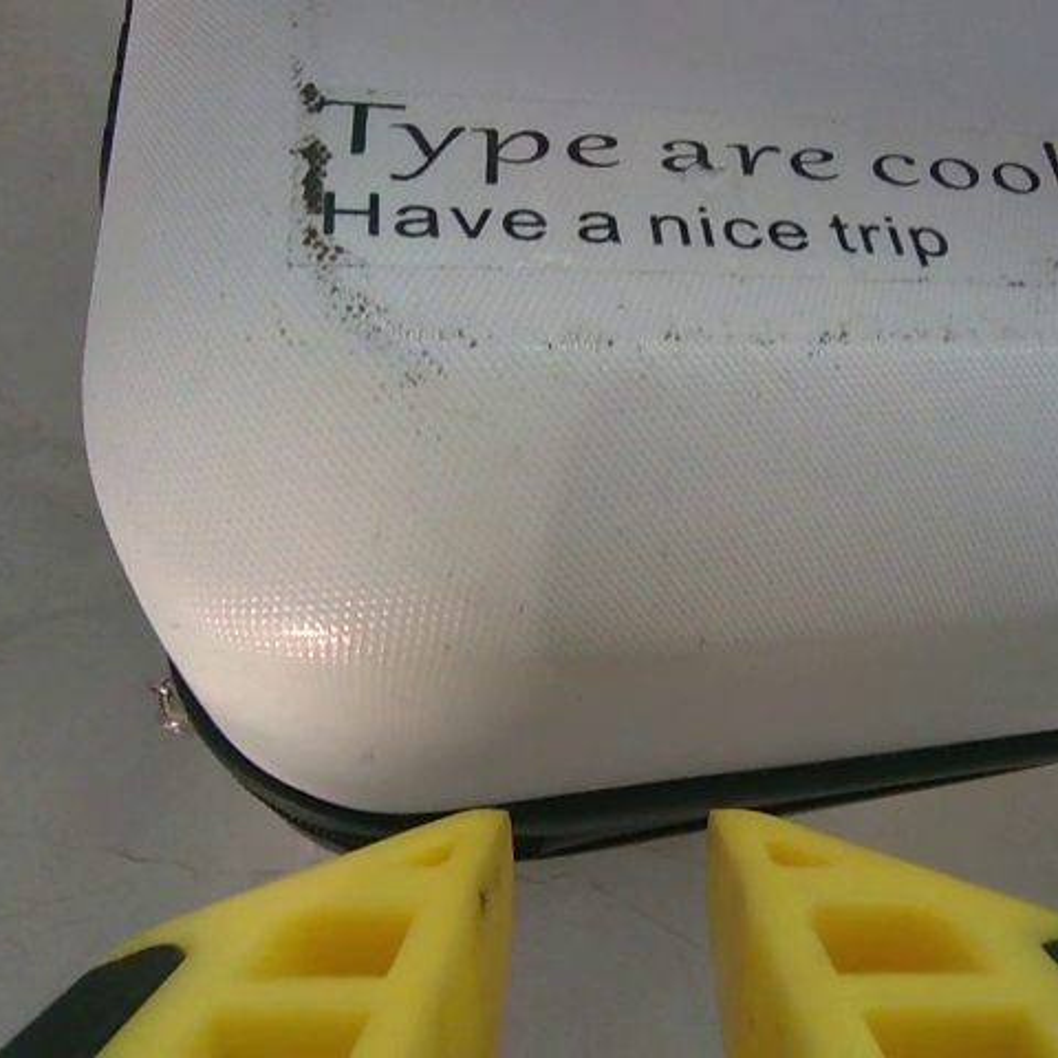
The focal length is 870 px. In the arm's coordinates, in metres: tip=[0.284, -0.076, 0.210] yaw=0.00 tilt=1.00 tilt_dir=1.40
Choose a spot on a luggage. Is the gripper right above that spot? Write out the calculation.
Luggage: at (752, 532)
Where the gripper would land: (446, 968)
Offset right in the picture ~ 0.015 m
Offset up in the picture ~ 0.035 m
Picture right, in the arm's axes = (cos(yaw), sin(yaw)) = (cos(0.00), sin(0.00)) = (1.000, 0.000)
Picture up, in the arm's axes = (-sin(yaw), cos(yaw)) = (0.000, 1.000)
Move = offset right * picture right + offset up * picture up = 0.015 * (1.000, 0.000) + 0.035 * (0.000, 1.000) = (0.015, 0.035) m
New position = tip + move = (0.284, -0.076) + (0.015, 0.035) = (0.299, -0.041) m
Length of the move = sqrt(0.015**2 + 0.035**2) = 0.038 m
Lined up (within 0.02 m)? 0.038 >= 0.02, so no
